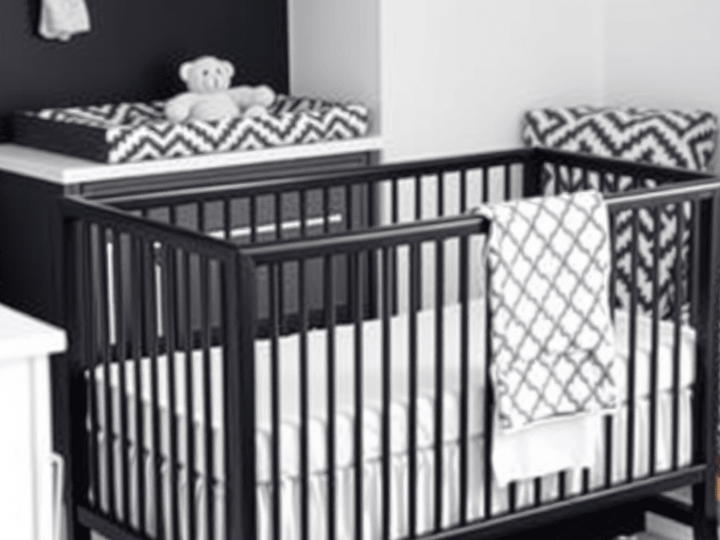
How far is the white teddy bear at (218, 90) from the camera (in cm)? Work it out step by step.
Endpoints: (166, 103), (274, 100)
Physical span ≈ 26.4 cm
Span in pixels = √((274 − 166)² + (103 − 100)²) = 108 px
Focal length ≈ 1780 px
Depth = focal length × physical span ÷ span in pixels = 1780 × 26.4 ÷ 108 = 435.1 cm
